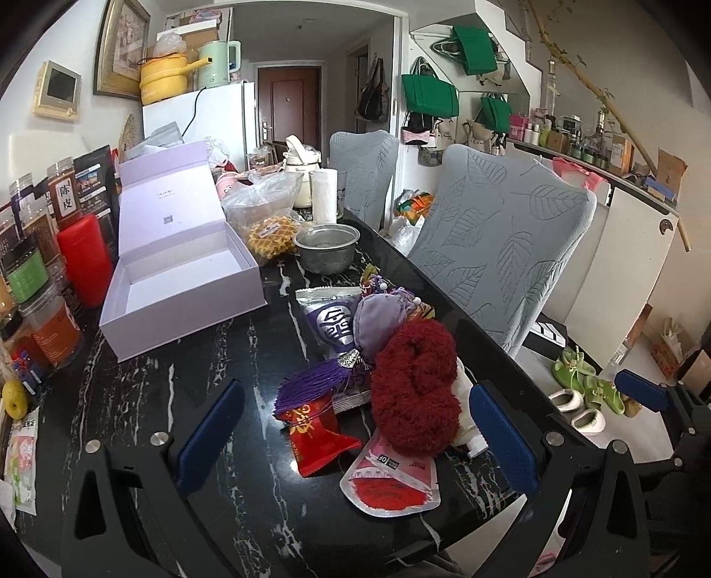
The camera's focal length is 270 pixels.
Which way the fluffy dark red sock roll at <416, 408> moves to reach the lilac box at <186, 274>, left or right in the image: left.
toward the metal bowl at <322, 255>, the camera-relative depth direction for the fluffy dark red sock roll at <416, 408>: farther
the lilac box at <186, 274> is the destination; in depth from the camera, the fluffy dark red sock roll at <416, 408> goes farther
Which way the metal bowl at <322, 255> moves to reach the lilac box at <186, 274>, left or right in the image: left.
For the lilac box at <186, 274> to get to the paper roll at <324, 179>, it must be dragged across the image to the right.
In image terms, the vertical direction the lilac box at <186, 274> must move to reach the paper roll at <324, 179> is up.
